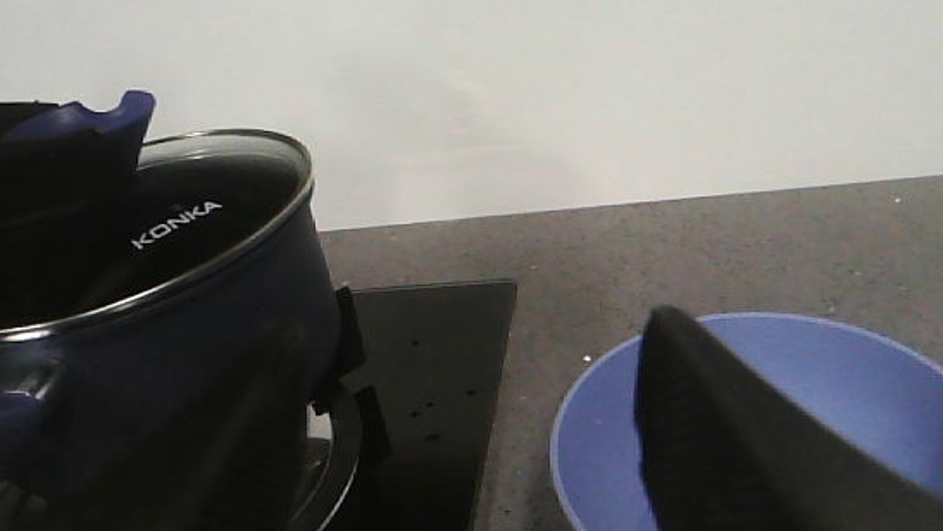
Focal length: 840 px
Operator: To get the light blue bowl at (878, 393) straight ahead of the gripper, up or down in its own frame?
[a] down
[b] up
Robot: [a] down
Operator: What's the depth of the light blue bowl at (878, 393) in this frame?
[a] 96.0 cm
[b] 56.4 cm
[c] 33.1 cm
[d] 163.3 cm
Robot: [c] 33.1 cm
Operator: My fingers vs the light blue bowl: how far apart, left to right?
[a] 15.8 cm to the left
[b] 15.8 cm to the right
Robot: [b] 15.8 cm to the right
